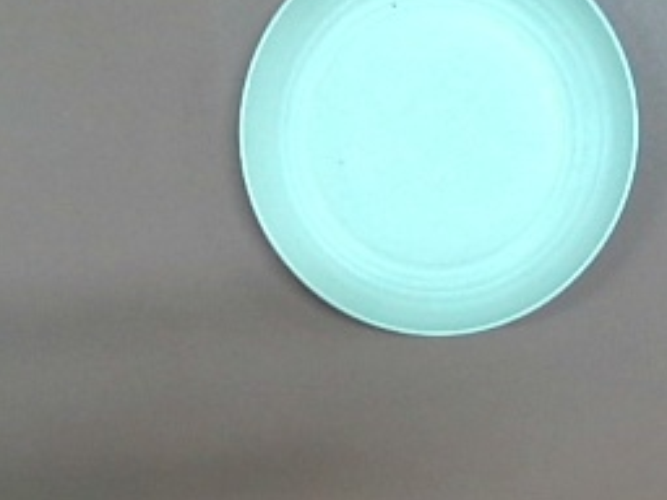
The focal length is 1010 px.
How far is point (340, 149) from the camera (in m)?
0.58
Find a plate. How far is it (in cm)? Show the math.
Location: (439, 118)
Edges: (241, 131), (637, 131)
Apparent size = 637 - 241 = 396 px
Physical size: about 22.3 cm
Depth = focal length * physical size / apparent size = 1010 * 22.3 / 396 = 56.9 cm
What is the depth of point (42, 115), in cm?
59.0
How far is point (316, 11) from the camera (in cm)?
55.7
